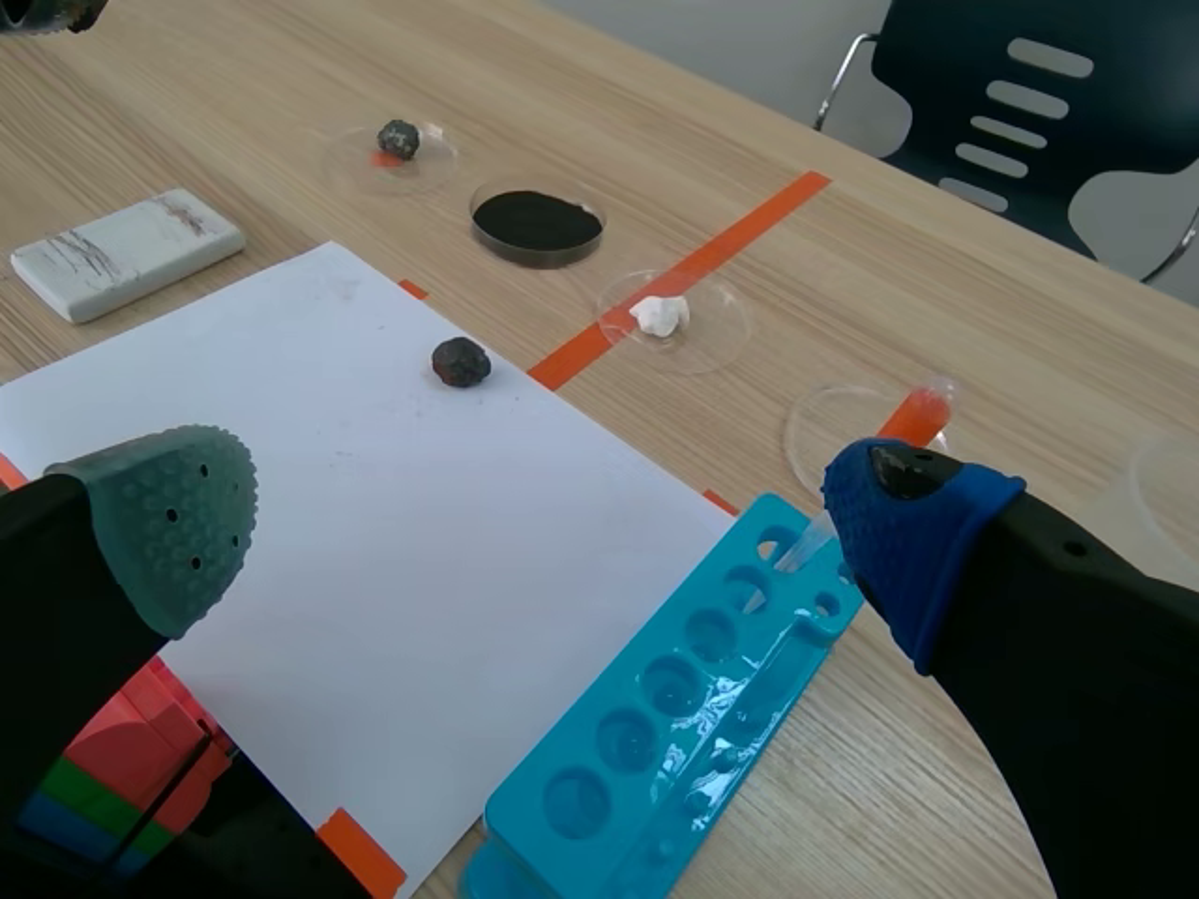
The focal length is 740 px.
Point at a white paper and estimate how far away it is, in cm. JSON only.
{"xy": [463, 551], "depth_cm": 32.1}
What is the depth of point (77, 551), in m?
0.08
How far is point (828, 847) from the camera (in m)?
0.26
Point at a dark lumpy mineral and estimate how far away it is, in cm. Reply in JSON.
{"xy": [459, 360], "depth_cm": 37.2}
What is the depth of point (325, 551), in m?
0.31
